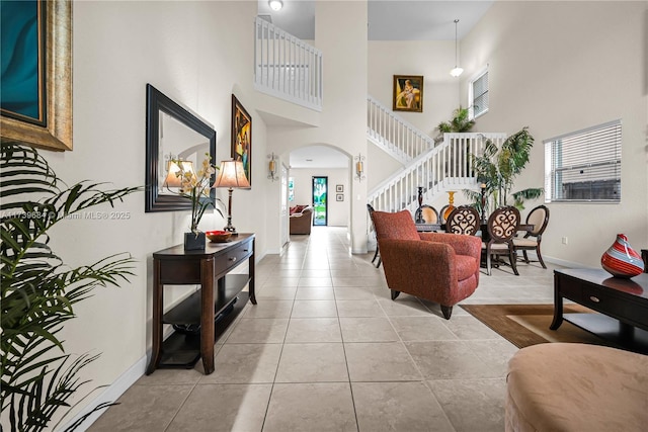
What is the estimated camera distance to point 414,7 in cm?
700

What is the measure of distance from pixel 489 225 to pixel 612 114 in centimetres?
224

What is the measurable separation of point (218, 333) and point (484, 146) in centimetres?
651

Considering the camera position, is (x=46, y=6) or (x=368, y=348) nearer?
(x=46, y=6)

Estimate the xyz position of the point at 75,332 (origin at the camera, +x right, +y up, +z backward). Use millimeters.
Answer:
(-1097, -514, -1253)

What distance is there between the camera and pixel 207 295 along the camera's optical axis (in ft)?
5.72

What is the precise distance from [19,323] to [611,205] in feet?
18.9

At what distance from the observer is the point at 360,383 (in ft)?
5.42

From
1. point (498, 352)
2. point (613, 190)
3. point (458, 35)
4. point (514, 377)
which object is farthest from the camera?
point (458, 35)

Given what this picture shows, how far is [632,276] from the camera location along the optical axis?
6.60ft

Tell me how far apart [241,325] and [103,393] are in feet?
3.65

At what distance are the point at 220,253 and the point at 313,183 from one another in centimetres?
1179

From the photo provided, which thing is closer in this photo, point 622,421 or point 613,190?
point 622,421

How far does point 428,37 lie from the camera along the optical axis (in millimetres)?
8203

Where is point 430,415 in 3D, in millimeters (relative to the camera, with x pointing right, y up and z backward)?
(532, -993, -1414)

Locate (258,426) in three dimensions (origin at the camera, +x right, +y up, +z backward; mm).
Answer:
(-309, -997, -1345)

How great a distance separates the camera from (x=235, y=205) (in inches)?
144

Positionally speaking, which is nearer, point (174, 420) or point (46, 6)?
point (46, 6)

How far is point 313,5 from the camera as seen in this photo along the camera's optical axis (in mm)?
6957

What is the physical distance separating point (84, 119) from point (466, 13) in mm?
8889

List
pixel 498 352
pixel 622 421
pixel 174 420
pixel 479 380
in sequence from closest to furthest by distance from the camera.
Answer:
pixel 622 421, pixel 174 420, pixel 479 380, pixel 498 352

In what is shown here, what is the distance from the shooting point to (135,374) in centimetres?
168

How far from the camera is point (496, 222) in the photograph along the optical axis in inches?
163
